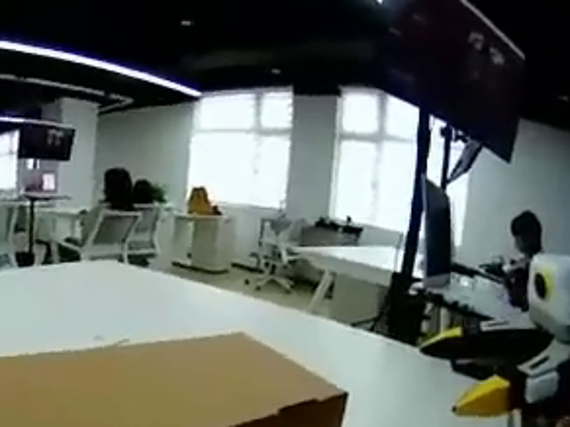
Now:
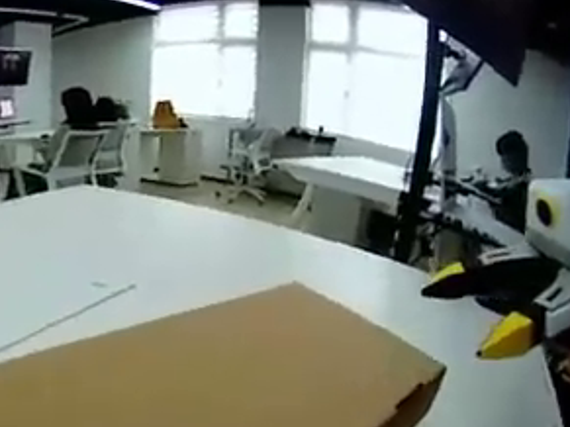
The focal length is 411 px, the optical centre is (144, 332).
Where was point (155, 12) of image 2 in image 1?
[196, 98]
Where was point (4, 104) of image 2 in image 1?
[47, 178]
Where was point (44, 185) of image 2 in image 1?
[77, 257]
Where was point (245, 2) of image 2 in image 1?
[281, 92]
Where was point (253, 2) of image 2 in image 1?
[288, 92]
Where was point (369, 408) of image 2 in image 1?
[258, 408]
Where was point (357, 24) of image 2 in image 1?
[386, 113]
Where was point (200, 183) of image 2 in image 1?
[231, 270]
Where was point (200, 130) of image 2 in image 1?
[234, 218]
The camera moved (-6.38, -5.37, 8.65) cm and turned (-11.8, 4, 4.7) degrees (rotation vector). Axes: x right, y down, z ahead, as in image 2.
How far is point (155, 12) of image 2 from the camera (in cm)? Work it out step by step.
In image 1: (196, 98)
Lens distortion: too large to triangulate
Estimated depth ≈ 475.1 cm
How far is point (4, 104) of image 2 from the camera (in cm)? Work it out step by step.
In image 1: (47, 178)
Lens distortion: too large to triangulate
Estimated depth ≈ 319.1 cm
